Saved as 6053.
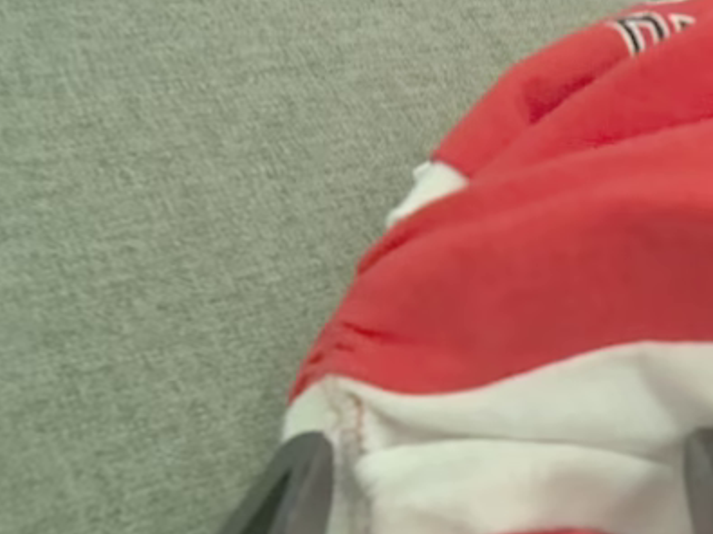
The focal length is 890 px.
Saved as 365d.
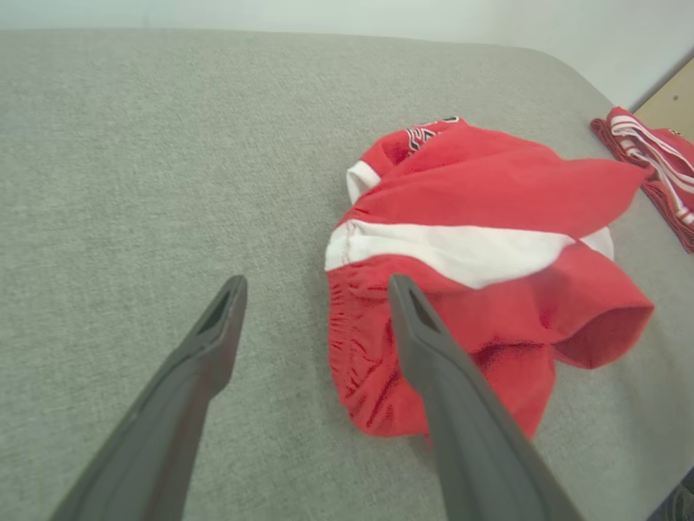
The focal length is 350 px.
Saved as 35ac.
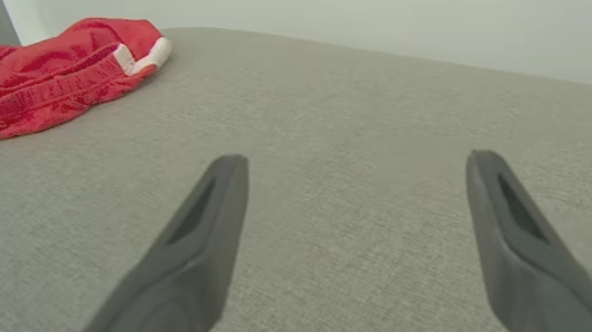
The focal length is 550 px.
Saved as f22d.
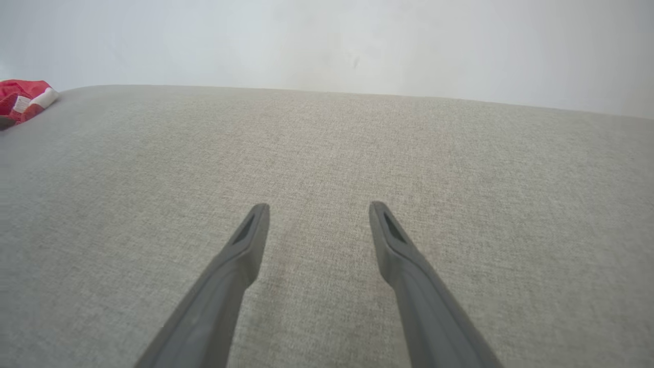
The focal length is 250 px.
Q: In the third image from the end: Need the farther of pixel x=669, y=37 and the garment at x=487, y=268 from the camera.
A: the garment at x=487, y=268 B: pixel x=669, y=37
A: B
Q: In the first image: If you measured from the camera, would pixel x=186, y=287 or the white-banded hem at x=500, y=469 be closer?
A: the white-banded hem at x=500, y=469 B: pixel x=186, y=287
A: A
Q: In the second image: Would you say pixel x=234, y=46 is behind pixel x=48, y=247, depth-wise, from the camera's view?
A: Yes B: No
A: A
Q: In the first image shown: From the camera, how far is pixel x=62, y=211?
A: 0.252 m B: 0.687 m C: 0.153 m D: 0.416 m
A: C
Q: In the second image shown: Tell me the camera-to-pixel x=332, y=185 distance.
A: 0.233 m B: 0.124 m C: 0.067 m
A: A
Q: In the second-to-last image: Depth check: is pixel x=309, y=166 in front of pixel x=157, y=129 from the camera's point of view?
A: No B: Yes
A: B
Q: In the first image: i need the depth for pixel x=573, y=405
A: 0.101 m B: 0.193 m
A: A
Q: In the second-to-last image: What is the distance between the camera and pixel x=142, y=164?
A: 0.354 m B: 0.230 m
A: A
